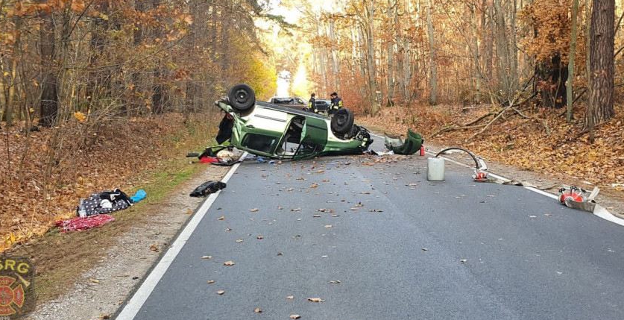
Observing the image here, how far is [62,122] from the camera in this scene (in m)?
11.5

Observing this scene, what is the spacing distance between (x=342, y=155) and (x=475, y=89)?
2153 cm

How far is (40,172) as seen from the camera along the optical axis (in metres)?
12.3

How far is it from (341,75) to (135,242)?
52230mm

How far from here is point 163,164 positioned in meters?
16.6

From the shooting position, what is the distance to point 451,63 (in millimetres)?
33246

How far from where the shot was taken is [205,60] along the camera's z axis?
25482mm

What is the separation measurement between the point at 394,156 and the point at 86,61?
912 centimetres

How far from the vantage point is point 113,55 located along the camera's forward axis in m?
14.5

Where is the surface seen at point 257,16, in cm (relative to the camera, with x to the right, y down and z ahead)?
(-365, -965, 3566)

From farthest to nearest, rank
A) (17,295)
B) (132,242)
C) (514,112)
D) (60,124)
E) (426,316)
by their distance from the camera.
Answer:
(514,112) → (60,124) → (132,242) → (17,295) → (426,316)

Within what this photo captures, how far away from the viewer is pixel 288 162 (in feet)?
52.8

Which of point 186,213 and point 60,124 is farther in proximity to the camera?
point 60,124

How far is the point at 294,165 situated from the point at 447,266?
32.5 feet

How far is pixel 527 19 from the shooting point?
20.1m

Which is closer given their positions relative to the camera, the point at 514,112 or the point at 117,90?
the point at 117,90

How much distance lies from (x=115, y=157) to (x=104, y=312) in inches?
481

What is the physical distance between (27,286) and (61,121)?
664 centimetres

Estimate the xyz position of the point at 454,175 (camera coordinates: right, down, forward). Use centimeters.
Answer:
(331, 36, 1237)

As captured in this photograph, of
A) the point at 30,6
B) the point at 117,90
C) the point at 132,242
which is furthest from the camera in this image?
the point at 117,90

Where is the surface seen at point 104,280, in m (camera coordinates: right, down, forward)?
(-2.22, 1.28, 5.73)

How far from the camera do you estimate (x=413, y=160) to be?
15.6 metres

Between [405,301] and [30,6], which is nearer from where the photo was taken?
[405,301]
